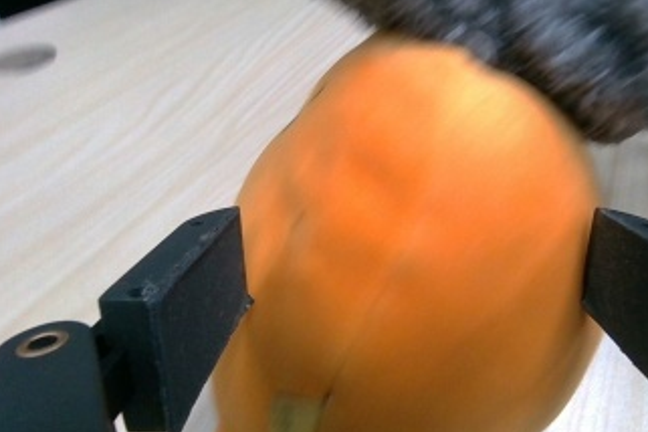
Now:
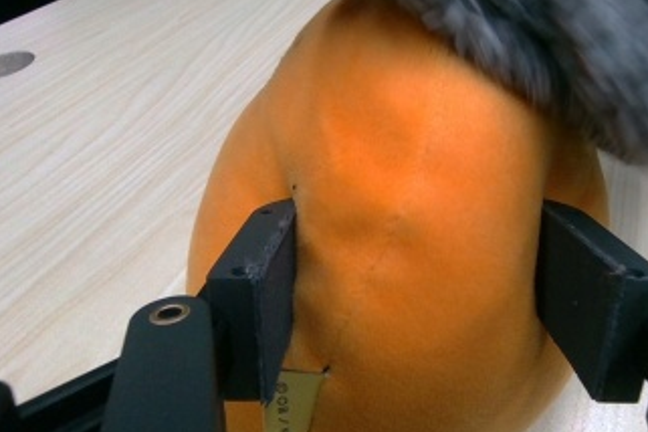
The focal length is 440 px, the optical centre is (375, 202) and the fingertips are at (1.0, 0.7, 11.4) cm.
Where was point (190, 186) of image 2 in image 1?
[213, 193]
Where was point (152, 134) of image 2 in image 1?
[176, 138]
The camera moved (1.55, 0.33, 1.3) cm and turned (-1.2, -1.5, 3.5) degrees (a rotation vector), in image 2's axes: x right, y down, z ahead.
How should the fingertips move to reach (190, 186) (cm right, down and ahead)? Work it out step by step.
Match in image 1: (213, 193)
Lens distortion: small
With the camera's turn undone = (213, 193) rotated by (1.2, 1.5, -3.5) degrees = (225, 193)
Parallax in x = 225 - 190 = 35 px
Pixels from centre = 225 - 375 = -150 px
Depth = (focal length * move right - pixels from centre * move ahead) / parallax = (440 * 1.55 - (-150) * 1.3) / 35 = (682 - (-195)) / 35 = 877 / 35 = 25.1 cm
Right of the camera = (x - centre x) * depth / focal length = (190 - 375) * 25.1 / 440 = -10.6 cm
Down from the camera = (y - centre y) * depth / focal length = (186 - 202) * 25.1 / 440 = -0.9 cm
Offset = (right, down, depth) - fingertips = (-10.6, -0.9, 25.1) - (1.0, 0.7, 11.4) = (-11.6, -1.6, 13.7) cm
If I closed now, would that point be between the fingertips? no
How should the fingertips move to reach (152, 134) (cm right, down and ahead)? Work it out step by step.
Match in image 1: (176, 138)
Lens distortion: small
With the camera's turn undone = (176, 138) rotated by (1.2, 1.5, -3.5) degrees = (185, 141)
Parallax in x = 185 - 152 = 33 px
Pixels from centre = 185 - 375 = -190 px
Depth = (focal length * move right - pixels from centre * move ahead) / parallax = (440 * 1.55 - (-190) * 1.3) / 33 = (682 - (-247)) / 33 = 929 / 33 = 28.2 cm
Right of the camera = (x - centre x) * depth / focal length = (152 - 375) * 28.2 / 440 = -14.3 cm
Down from the camera = (y - centre y) * depth / focal length = (134 - 202) * 28.2 / 440 = -4.4 cm
Offset = (right, down, depth) - fingertips = (-14.3, -4.4, 28.2) - (1.0, 0.7, 11.4) = (-15.3, -5.1, 16.8) cm
If I closed now, would that point be between the fingertips? no
